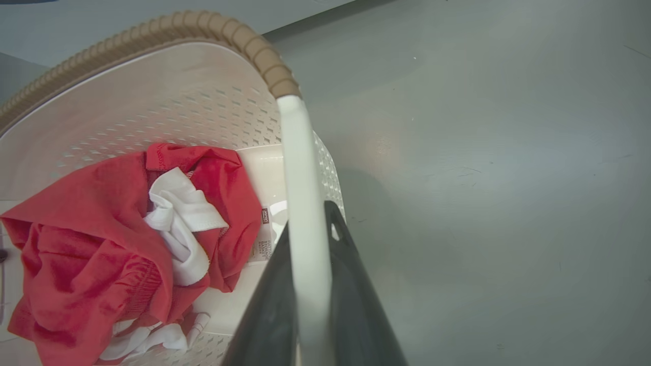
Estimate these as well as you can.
From the camera, how far is the surface at x=184, y=77? Answer: 0.152m
The surface at x=340, y=42 and the surface at x=461, y=159: which of them is farther from the lens? Answer: the surface at x=340, y=42
Tell me if the surface at x=397, y=238 is beyond 0.2m from the camera. Answer: yes
Is the distance from the camera to the surface at x=389, y=128 smaller than the distance from the camera to the surface at x=197, y=338? Answer: no
